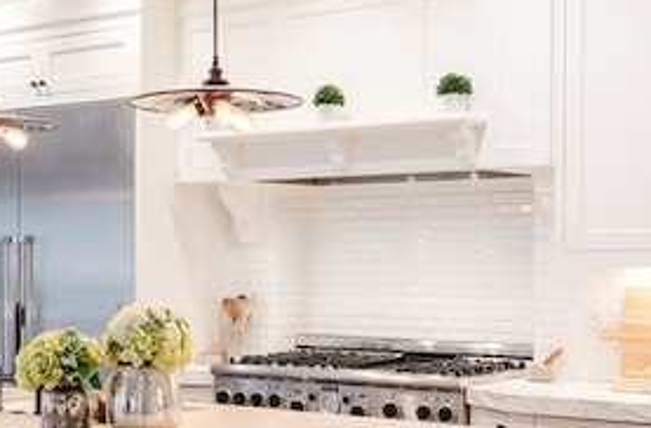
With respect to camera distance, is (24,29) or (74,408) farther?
(24,29)

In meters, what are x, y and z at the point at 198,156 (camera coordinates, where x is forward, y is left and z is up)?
(5.79, 0.55, 0.25)

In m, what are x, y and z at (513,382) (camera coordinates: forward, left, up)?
(5.00, -0.69, -0.62)

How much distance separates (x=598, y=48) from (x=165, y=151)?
191 cm

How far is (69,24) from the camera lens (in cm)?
597

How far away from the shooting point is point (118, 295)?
5674 mm

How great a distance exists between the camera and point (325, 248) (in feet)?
20.0

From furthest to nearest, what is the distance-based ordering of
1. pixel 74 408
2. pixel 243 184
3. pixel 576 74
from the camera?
pixel 243 184, pixel 576 74, pixel 74 408

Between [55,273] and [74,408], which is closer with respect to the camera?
[74,408]

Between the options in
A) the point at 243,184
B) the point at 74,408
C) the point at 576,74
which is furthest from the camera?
the point at 243,184

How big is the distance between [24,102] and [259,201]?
3.91ft

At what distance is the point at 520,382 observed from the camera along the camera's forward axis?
16.5 feet

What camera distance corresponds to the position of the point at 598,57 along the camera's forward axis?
16.0 feet

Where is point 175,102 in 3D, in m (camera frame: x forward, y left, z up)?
(3.65, 0.41, 0.30)

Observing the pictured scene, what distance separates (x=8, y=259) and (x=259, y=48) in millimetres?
1512

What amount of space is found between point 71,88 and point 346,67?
131cm

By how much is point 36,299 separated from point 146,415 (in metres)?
2.71

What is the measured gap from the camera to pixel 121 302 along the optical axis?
222 inches

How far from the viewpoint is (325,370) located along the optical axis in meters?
5.22

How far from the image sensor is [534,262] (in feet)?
17.7

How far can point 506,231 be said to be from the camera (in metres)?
5.57

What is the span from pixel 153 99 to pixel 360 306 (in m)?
2.52

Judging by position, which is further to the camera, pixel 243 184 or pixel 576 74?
pixel 243 184
